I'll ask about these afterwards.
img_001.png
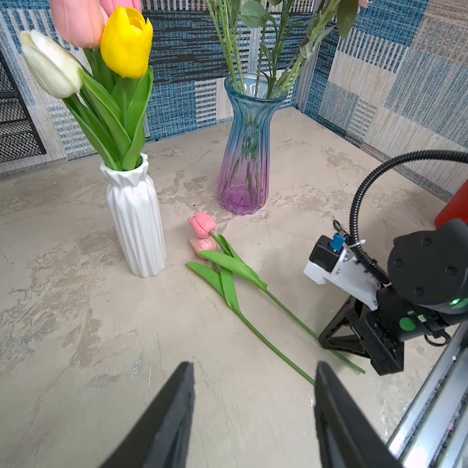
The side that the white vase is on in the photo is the left.
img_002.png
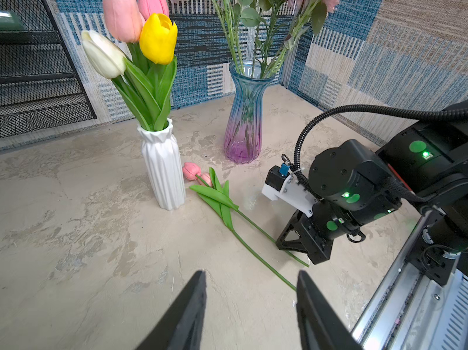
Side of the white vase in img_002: left.
